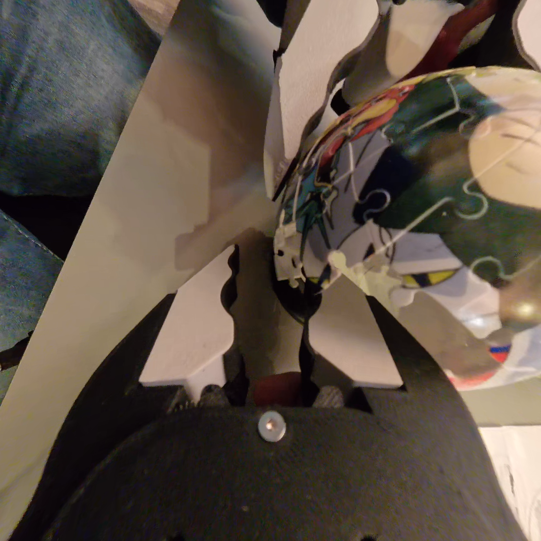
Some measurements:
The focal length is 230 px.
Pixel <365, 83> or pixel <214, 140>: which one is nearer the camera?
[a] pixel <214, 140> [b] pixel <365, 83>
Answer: [b] pixel <365, 83>
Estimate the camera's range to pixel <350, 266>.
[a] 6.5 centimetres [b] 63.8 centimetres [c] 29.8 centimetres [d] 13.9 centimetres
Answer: [a] 6.5 centimetres
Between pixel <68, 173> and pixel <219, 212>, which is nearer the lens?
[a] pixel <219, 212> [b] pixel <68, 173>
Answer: [a] pixel <219, 212>
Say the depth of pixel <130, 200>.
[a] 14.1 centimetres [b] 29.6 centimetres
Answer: [a] 14.1 centimetres
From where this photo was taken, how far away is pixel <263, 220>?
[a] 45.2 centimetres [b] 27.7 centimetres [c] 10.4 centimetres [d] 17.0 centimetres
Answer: [d] 17.0 centimetres
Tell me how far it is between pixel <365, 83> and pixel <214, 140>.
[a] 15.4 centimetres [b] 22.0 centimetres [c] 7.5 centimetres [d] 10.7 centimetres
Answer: [d] 10.7 centimetres
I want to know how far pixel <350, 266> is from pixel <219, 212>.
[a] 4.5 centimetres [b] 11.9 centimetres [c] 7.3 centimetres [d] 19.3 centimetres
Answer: [b] 11.9 centimetres
